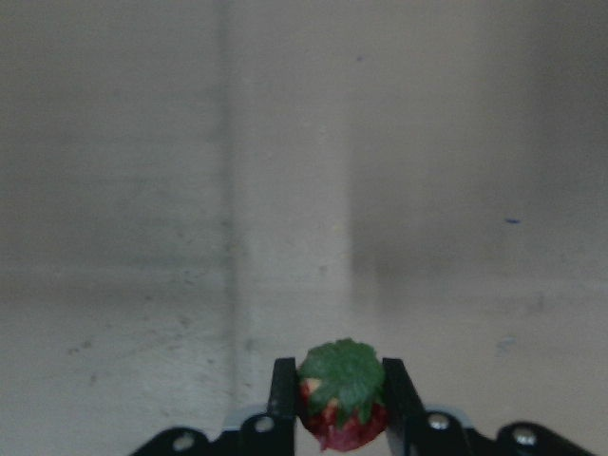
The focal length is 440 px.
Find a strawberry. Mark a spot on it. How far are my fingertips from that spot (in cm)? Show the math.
Where the fingertips would meet: pixel (339, 390), depth: about 16.0 cm
Strawberry: pixel (340, 374), depth: about 14.3 cm
Ahead = object depth - fingertip depth = 14.3 - 16.0 = -1.7 cm
Right of the fingertips: about -0.1 cm
Down from the fingertips: about -1.1 cm
Total distance = sqrt(ahead^2 + right^2 + down^2) = sqrt((-1.7)^2 + (-0.1)^2 + (-1.1)^2) = 2.0 cm
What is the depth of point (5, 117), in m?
0.208
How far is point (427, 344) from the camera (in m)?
0.214
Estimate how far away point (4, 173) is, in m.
0.211
